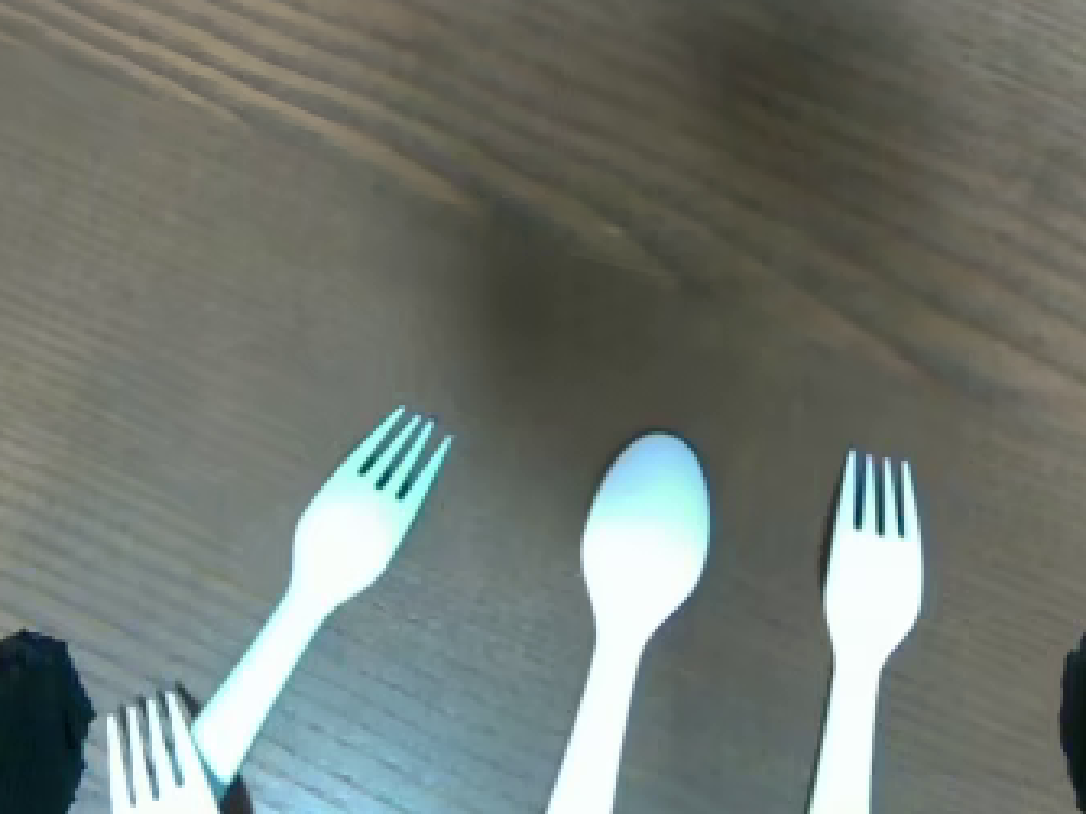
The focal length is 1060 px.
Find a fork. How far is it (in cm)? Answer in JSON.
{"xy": [371, 497], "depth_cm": 27.9}
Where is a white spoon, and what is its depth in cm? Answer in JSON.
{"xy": [653, 517], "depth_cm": 28.4}
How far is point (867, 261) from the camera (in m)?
0.314
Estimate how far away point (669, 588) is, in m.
0.281
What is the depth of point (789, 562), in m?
0.293
